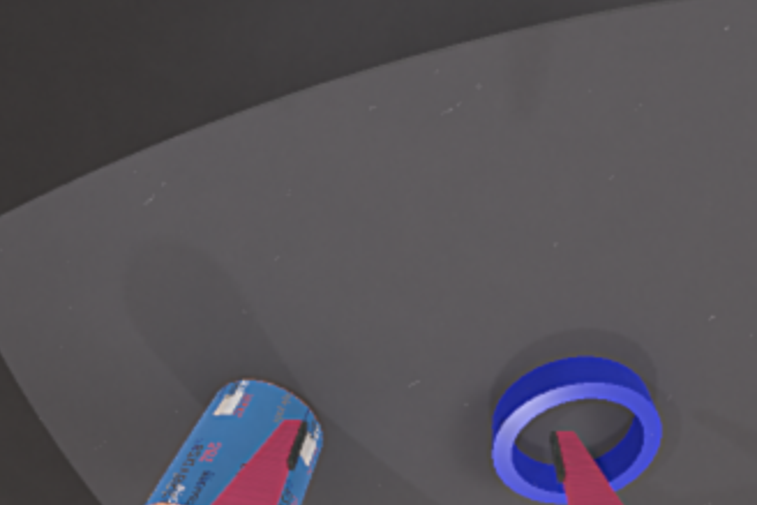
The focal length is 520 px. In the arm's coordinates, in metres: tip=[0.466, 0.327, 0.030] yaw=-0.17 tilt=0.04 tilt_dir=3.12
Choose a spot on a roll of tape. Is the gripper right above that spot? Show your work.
Roll of tape: pixel (566, 386)
Spot straight below the gripper: (445, 294)
Error right in the image: about 0.063 m
Error up in the image: about -0.037 m
Image right, in the arm's axes = (cos(yaw), sin(yaw)) = (cos(-0.17), sin(-0.17)) = (0.986, -0.169)
Image up, in the arm's axes = (-sin(yaw), cos(yaw)) = (0.169, 0.986)
Move = error right * image right + error up * image up = 0.063 * (0.986, -0.169) + (-0.037) * (0.169, 0.986) = (0.056, -0.047) m
New position = tip + move = (0.466, 0.327) + (0.056, -0.047) = (0.522, 0.280) m
Distance to move = sqrt(0.056^2 + (-0.047)^2) = 0.073 m
Lined up (within 0.02 m)? 0.073 >= 0.02, so no
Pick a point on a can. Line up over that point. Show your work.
Can: pixel (222, 457)
Spot straight below the gripper: (445, 294)
Error right in the image: about -0.104 m
Error up in the image: about -0.064 m
Image right, in the arm's axes = (cos(yaw), sin(yaw)) = (cos(-0.17), sin(-0.17)) = (0.986, -0.169)
Image up, in the arm's axes = (-sin(yaw), cos(yaw)) = (0.169, 0.986)
Move = error right * image right + error up * image up = -0.104 * (0.986, -0.169) + (-0.064) * (0.169, 0.986) = (-0.113, -0.046) m
New position = tip + move = (0.466, 0.327) + (-0.113, -0.046) = (0.353, 0.281) m
Distance to move = sqrt((-0.113)^2 + (-0.046)^2) = 0.122 m
Lined up before the move (within 0.02 m)? 0.122 >= 0.02, so no
